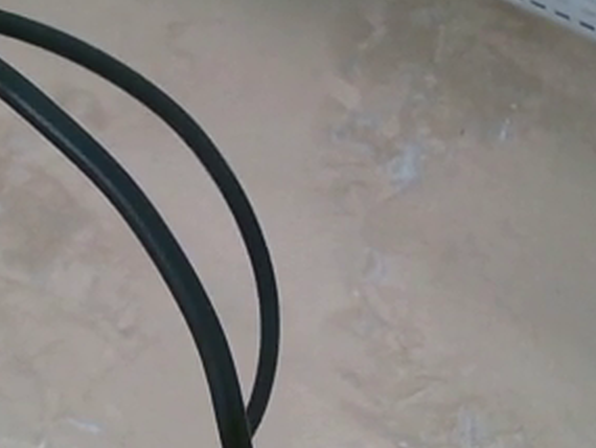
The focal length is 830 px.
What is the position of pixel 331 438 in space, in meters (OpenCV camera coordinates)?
(0.012, 0.081, 0.315)

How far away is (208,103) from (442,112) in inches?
4.01

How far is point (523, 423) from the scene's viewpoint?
309 mm

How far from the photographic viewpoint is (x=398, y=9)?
1.207 feet

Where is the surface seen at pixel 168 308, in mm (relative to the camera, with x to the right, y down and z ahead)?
(-54, 35, 338)

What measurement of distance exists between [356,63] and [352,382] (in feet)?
0.450

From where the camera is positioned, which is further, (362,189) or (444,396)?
(362,189)

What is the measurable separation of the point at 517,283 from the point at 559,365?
0.111ft

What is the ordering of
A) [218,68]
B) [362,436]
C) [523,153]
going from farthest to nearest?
[218,68], [523,153], [362,436]

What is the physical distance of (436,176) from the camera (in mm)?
342

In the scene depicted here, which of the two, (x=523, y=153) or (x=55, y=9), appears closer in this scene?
(x=523, y=153)

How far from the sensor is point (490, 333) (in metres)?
0.320

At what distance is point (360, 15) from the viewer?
36.9 cm

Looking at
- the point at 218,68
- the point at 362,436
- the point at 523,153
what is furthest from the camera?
the point at 218,68

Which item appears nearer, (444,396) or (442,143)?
(444,396)

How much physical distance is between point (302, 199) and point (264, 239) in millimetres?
23

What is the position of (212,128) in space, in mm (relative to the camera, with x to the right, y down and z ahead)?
(-38, -42, 361)

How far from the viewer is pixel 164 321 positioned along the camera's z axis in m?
0.337

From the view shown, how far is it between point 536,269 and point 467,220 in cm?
3.2

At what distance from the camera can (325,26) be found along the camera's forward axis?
1.214ft

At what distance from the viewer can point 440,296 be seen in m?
0.327

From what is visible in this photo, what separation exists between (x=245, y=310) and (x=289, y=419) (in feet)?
0.152

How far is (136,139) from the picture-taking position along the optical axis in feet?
1.194
